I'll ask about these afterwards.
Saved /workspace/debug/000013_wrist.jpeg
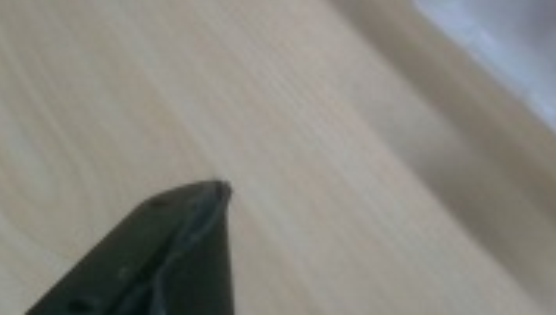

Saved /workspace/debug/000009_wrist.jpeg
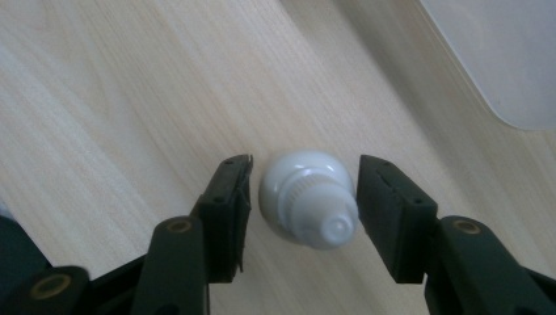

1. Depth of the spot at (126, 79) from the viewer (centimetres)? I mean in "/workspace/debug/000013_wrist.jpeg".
Estimated at 25.0 centimetres.
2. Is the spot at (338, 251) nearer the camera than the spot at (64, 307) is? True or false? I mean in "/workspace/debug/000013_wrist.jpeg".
False.
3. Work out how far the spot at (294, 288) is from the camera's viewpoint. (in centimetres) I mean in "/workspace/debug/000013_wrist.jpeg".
It's 20.2 centimetres away.
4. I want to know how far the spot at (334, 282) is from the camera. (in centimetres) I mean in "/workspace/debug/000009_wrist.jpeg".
It's roughly 14.4 centimetres from the lens.
